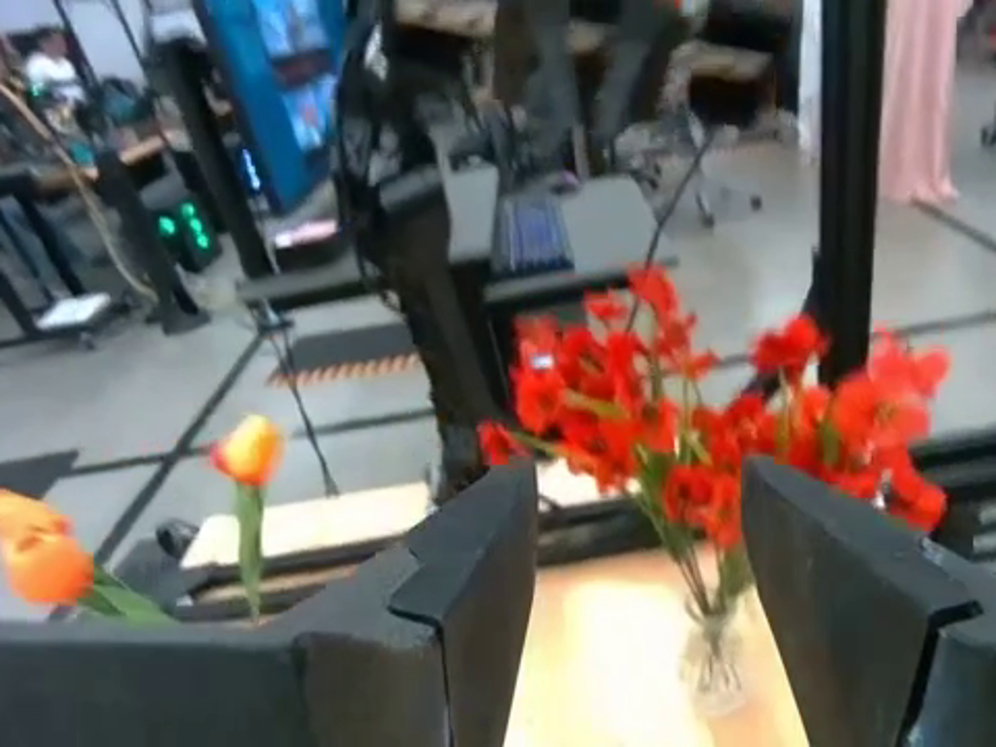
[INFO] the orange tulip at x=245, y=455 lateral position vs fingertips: 21.8 centimetres left
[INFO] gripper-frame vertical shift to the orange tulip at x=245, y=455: 13.0 centimetres down
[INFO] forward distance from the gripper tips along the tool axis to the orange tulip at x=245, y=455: 27.6 centimetres
